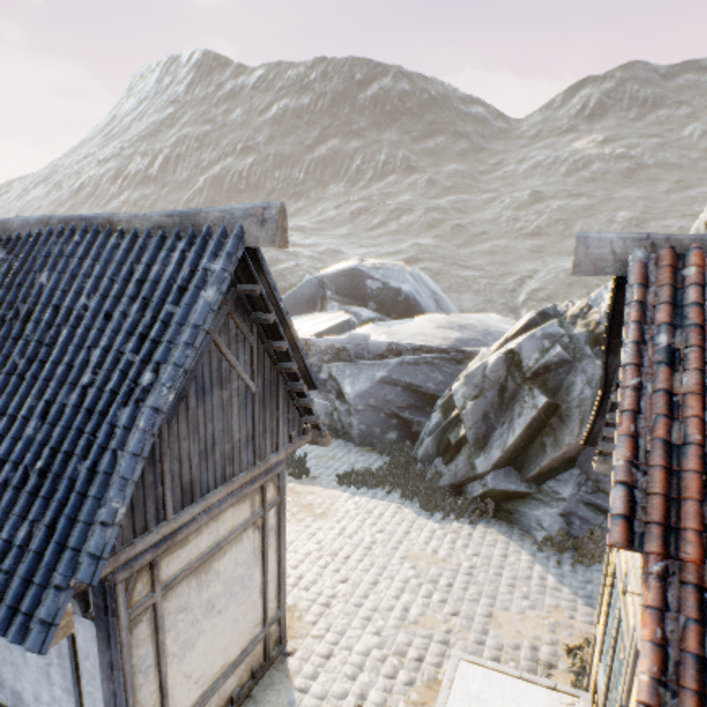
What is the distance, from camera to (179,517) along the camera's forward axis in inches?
198

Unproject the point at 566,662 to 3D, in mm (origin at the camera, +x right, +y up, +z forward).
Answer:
(3087, -4519, 7494)

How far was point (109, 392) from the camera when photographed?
14.4ft

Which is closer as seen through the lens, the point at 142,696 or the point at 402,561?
the point at 142,696

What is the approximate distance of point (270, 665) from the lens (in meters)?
7.05

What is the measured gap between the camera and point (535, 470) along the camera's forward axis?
38.2 ft

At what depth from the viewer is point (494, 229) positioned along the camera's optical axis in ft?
210

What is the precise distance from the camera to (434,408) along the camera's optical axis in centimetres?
1560

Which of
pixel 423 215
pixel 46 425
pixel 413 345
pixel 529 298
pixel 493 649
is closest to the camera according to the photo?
pixel 46 425

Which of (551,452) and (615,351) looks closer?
(615,351)

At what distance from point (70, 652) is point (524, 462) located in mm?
9956

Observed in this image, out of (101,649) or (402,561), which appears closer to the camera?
(101,649)

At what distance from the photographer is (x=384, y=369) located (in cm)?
1659

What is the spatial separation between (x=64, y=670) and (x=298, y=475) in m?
8.79

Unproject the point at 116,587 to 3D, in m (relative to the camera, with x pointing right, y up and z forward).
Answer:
(-2.09, -2.07, 4.31)

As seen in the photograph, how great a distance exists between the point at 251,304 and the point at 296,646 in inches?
205

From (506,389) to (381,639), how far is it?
22.8ft

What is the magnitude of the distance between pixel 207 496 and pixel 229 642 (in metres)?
2.13

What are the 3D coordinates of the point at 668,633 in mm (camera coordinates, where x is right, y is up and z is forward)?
(1835, -1643, 3060)

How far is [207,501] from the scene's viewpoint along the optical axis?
17.9 feet

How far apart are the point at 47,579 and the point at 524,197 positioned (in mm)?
74414

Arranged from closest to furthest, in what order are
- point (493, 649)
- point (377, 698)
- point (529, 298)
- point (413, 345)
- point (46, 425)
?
point (46, 425)
point (377, 698)
point (493, 649)
point (413, 345)
point (529, 298)

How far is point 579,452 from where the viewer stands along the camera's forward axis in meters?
11.6
